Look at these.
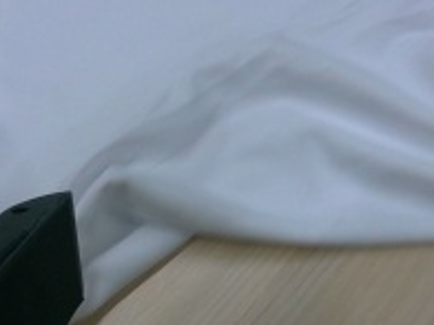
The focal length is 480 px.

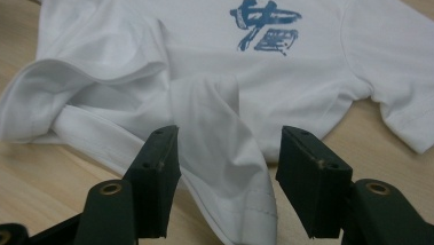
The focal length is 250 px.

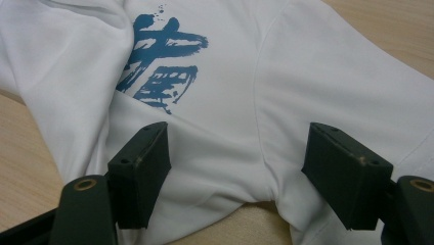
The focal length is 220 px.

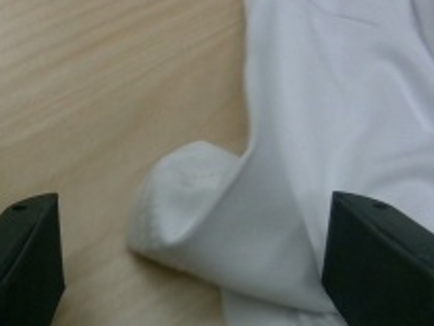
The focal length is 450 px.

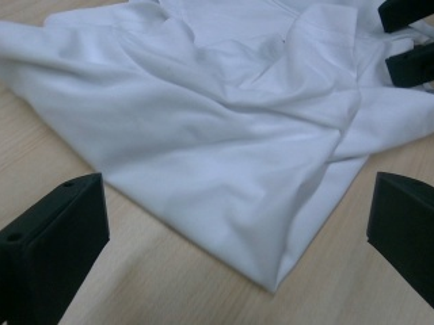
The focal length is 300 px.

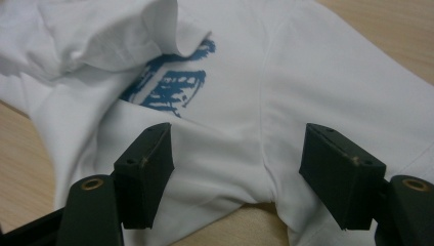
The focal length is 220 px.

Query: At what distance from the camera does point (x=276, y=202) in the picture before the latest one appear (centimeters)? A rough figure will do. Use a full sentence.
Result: The photo places point (x=276, y=202) in the picture before the latest one at a depth of 14cm.
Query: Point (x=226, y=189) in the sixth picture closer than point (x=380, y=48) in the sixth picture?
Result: yep
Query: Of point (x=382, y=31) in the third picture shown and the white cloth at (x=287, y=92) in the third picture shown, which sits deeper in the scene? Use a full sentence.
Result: Ranking point (x=382, y=31) in the third picture shown and the white cloth at (x=287, y=92) in the third picture shown by depth, the farther comes out as point (x=382, y=31) in the third picture shown.
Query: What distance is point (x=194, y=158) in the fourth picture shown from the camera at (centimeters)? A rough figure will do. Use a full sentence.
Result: Along the camera's viewing axis, point (x=194, y=158) in the fourth picture shown is 11cm out.
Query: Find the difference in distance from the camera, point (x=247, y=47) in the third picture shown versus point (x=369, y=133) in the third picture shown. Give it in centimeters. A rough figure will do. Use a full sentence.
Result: The offset in depth of point (x=247, y=47) in the third picture shown relative to point (x=369, y=133) in the third picture shown is 4cm.
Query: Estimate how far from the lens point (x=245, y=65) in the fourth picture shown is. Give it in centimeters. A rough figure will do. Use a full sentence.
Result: From where the picture was taken, point (x=245, y=65) in the fourth picture shown is about 14cm away.
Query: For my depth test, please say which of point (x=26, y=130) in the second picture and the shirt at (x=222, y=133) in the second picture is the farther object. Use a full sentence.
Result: Between point (x=26, y=130) in the second picture and the shirt at (x=222, y=133) in the second picture, the more distant from the lens is point (x=26, y=130) in the second picture.
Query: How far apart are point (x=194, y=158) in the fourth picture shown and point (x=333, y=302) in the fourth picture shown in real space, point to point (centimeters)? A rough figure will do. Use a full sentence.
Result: The vector from point (x=194, y=158) in the fourth picture shown to point (x=333, y=302) in the fourth picture shown has a length of 5cm.
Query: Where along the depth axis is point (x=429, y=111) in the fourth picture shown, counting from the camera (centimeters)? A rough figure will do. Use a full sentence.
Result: The camera depth at point (x=429, y=111) in the fourth picture shown is 14cm.
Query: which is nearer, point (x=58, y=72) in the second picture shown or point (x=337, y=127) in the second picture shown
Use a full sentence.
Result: Measured from the camera, the closer of point (x=58, y=72) in the second picture shown and point (x=337, y=127) in the second picture shown is point (x=58, y=72) in the second picture shown.
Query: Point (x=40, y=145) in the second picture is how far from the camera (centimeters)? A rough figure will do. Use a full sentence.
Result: The photo places point (x=40, y=145) in the second picture at a depth of 15cm.
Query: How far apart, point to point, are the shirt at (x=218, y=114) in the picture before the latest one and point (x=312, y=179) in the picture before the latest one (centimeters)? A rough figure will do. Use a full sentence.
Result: The real-world distance between the shirt at (x=218, y=114) in the picture before the latest one and point (x=312, y=179) in the picture before the latest one is approximately 6cm.
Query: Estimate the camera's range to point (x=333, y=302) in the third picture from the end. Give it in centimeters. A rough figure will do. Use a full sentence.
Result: The camera depth at point (x=333, y=302) in the third picture from the end is 9cm.
